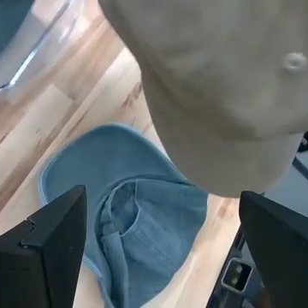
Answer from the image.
1. From the wrist camera, does the blue-grey hat at <135, 214> show up left or right of the gripper? Answer in a sentence.
To center on the blue-grey hat at <135, 214>, the arm must translate left.
2. After going 40 centimetres forward, am I still short of the blue-grey hat at <135, 214>? Reply YES or NO.
NO
